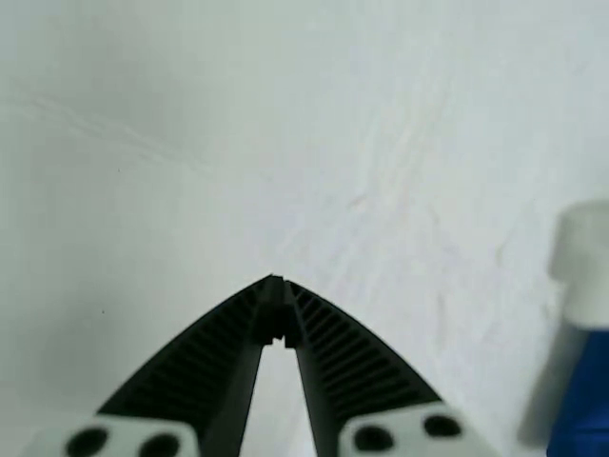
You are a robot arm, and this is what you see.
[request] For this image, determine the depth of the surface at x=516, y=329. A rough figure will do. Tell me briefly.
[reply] From the viewpoint of this photo, the surface at x=516, y=329 is 24 cm away.
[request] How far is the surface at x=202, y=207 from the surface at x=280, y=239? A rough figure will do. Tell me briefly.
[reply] The surface at x=280, y=239 lies at a distance from the surface at x=202, y=207 of about 5 cm.
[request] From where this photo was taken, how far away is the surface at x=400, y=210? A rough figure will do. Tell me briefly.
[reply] The range from the camera to the surface at x=400, y=210 is 25 cm.
